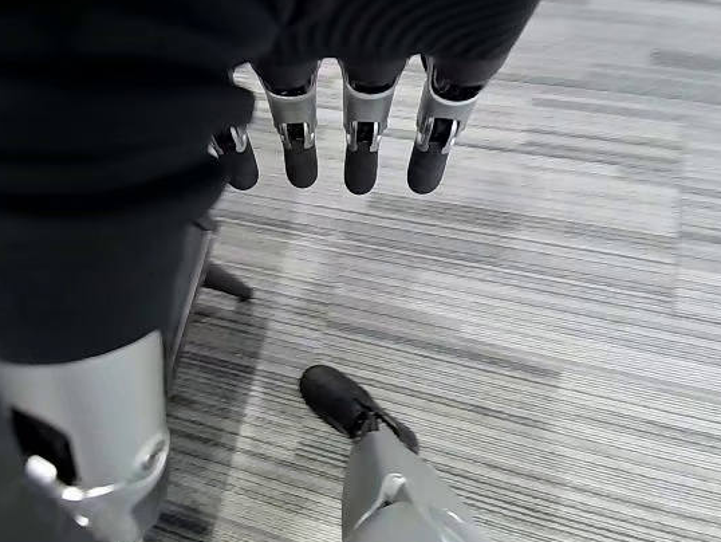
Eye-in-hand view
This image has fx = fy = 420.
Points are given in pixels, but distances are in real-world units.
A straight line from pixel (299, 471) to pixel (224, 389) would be 154mm long.
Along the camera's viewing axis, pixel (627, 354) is 573mm out.
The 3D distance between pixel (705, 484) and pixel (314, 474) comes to 470mm.
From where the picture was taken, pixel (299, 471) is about 558mm away.
